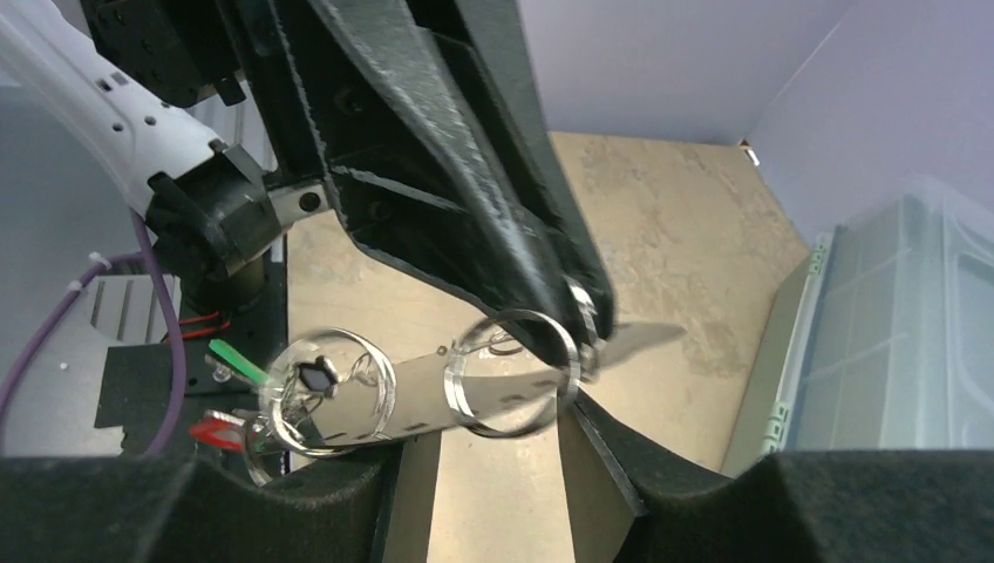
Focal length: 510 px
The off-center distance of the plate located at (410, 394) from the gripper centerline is 16mm left.
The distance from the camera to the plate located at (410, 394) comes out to 97mm.
